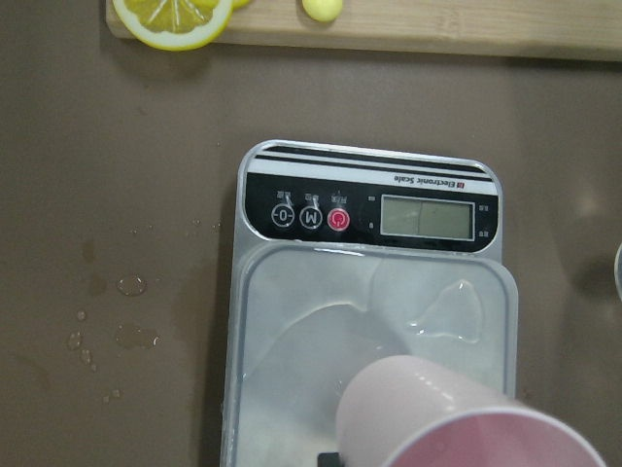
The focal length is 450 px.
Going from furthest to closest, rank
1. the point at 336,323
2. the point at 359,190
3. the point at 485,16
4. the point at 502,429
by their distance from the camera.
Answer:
the point at 485,16, the point at 359,190, the point at 336,323, the point at 502,429

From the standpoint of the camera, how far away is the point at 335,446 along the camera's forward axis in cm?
20.9

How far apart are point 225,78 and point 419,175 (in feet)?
0.39

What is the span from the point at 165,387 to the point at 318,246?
0.357 ft

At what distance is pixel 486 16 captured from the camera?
10.44 inches

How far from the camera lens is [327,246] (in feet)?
0.72

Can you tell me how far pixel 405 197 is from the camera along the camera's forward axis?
24.3 centimetres

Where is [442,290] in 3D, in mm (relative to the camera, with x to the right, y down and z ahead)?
(66, 27, 227)

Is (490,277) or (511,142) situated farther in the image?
(511,142)

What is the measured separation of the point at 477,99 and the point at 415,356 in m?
0.16

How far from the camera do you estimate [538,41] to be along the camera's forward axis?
27.2 cm

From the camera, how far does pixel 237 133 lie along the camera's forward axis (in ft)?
0.82

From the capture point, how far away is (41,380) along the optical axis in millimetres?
223

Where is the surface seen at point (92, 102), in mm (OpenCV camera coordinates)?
(-114, -70, 235)

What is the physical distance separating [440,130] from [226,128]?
12.7 cm

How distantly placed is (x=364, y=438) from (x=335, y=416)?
0.06m

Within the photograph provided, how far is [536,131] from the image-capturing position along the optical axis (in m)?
0.29

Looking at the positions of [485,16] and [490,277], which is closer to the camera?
[490,277]

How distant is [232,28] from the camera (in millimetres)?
235

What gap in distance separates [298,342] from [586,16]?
26.6cm

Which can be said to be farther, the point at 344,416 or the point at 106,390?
the point at 106,390

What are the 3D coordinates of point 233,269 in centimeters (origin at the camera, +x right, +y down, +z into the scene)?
(-3.8, 1.7, 22.1)

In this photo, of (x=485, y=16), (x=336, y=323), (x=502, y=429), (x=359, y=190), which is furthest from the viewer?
(x=485, y=16)
